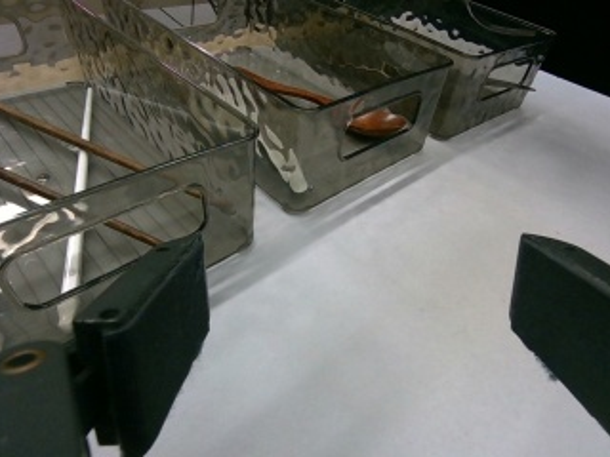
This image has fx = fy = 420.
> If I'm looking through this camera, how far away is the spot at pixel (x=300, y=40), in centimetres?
43.1 centimetres
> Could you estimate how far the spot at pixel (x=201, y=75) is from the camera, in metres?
0.281 metres
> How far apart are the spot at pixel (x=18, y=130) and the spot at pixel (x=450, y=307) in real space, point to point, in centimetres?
32.7 centimetres
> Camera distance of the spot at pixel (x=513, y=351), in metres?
0.211 metres
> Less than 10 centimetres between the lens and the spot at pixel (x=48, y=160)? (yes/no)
no
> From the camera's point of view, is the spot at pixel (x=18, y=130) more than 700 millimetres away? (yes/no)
no
